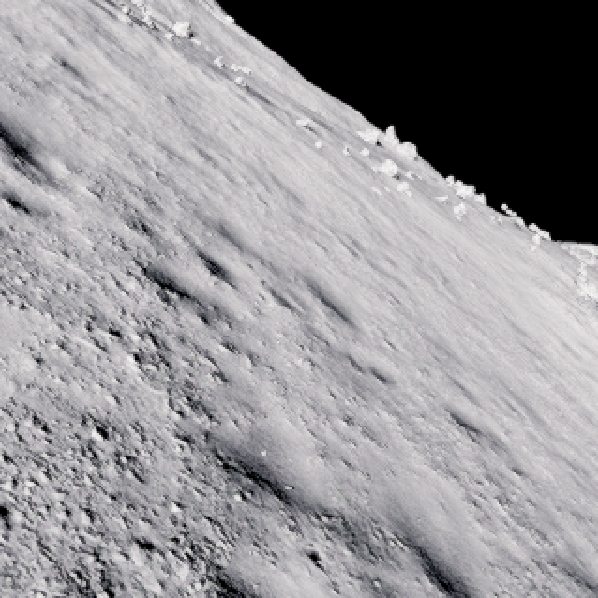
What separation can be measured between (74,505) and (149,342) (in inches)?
69.4

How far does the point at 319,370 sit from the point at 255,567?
2831mm

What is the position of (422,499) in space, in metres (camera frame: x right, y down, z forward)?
(1.16, 1.80, 5.50)

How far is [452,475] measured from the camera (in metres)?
6.28

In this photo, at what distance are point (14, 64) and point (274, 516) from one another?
7103 millimetres

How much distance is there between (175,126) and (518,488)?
7.97 meters

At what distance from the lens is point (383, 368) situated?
750 centimetres

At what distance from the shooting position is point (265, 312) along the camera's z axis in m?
6.74

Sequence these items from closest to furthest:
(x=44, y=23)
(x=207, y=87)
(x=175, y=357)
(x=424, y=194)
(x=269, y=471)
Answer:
(x=269, y=471) < (x=175, y=357) < (x=44, y=23) < (x=207, y=87) < (x=424, y=194)

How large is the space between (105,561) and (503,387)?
8110mm

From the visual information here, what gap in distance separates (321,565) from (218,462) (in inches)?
37.3

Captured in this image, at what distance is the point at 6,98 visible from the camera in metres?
7.30

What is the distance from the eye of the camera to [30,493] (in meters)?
3.26

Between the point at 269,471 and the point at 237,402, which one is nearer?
the point at 269,471

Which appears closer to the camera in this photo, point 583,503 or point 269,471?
point 269,471

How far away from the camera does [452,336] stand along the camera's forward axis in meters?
10.6

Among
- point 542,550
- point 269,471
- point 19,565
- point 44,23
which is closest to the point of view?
point 19,565

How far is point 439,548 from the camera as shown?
5.02 m

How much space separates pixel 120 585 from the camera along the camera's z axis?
3119 mm

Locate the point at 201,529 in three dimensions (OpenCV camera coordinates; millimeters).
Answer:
(-508, 1289, 3707)

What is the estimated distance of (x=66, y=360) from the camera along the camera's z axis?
4.23 metres

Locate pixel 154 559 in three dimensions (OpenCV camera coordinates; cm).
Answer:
(-68, 129, 335)
